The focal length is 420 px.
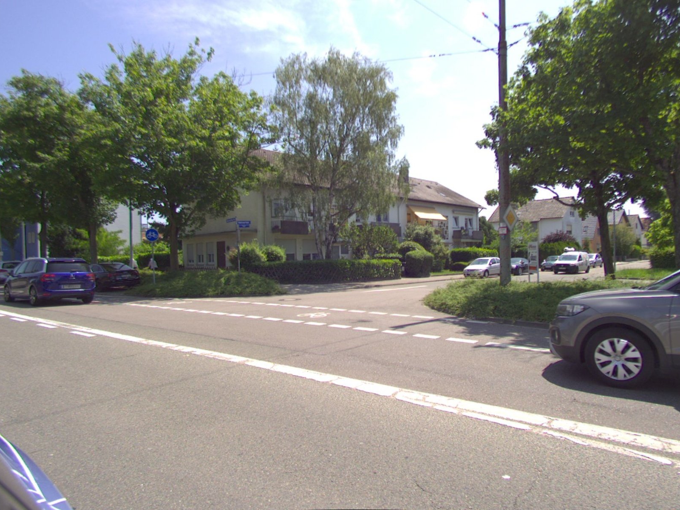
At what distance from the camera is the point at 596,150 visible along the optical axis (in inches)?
440

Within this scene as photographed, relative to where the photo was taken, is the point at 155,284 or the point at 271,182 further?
the point at 271,182

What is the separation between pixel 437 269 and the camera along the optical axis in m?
34.1

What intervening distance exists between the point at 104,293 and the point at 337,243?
65.2 ft

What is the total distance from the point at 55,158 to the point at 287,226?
50.1 feet

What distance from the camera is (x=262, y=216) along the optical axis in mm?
29081

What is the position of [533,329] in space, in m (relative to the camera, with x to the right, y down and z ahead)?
(4.10, 1.52, 8.80)

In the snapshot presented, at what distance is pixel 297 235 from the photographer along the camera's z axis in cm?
2963

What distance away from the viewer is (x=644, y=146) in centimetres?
1002

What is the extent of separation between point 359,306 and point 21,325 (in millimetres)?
8755

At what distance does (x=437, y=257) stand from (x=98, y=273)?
25829 mm

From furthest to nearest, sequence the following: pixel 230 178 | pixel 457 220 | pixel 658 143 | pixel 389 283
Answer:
pixel 457 220, pixel 389 283, pixel 230 178, pixel 658 143

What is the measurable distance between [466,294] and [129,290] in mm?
16617

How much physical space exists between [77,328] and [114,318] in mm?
1612

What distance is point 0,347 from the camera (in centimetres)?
775

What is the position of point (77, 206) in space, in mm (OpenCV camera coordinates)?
(-17553, -3179, 29236)

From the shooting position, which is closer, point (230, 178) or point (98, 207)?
point (230, 178)

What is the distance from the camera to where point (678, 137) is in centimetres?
992

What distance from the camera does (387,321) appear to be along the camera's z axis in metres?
9.87

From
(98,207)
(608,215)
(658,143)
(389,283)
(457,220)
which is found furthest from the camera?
(457,220)

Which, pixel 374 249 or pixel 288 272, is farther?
pixel 374 249

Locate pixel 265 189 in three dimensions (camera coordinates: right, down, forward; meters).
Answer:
(-4.95, -4.28, 28.77)

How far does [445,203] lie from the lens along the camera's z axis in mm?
43733
